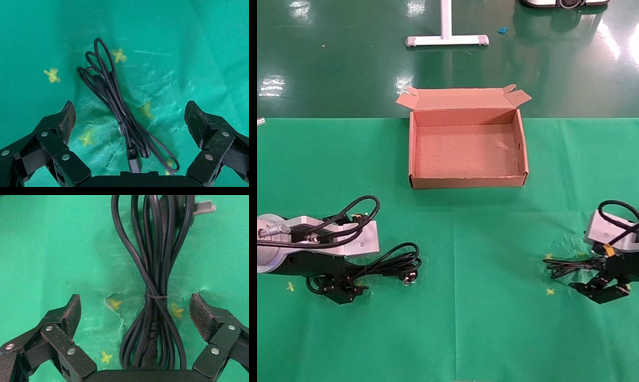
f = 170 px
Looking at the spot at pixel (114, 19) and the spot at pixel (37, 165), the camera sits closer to the spot at pixel (37, 165).
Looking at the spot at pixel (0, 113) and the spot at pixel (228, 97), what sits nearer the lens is the spot at pixel (0, 113).
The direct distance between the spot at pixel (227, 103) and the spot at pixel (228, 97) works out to 0.6 cm.
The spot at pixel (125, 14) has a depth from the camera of 17.6 cm.
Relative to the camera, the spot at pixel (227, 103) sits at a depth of 18.2 cm.
